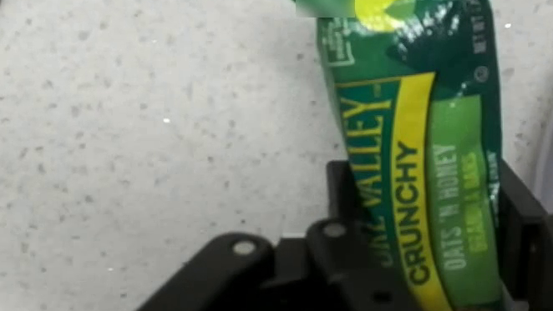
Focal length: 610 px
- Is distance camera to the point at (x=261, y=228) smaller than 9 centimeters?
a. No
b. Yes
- a
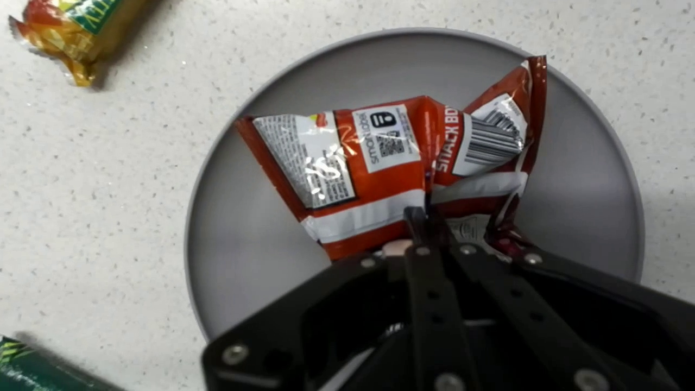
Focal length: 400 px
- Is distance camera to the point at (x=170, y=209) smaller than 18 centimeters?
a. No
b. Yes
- a
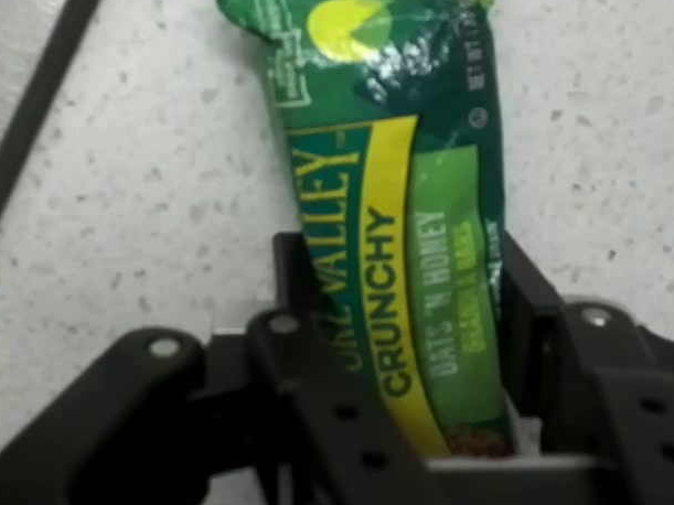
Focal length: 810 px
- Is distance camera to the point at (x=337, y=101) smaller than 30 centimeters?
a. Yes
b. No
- a
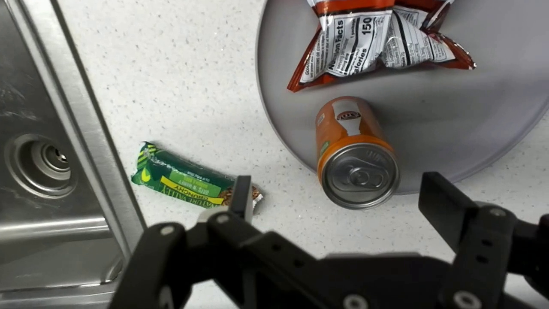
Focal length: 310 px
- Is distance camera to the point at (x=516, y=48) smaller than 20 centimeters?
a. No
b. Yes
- a
